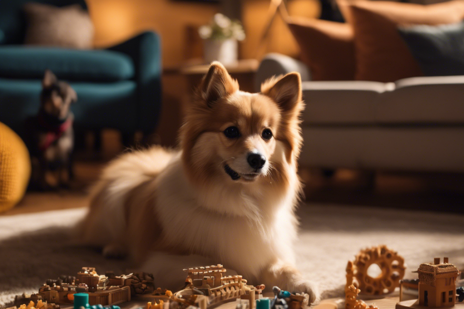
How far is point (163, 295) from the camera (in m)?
2.135
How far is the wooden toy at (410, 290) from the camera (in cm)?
217.9
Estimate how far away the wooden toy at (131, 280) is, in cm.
218.0
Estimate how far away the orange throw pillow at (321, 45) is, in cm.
320.2
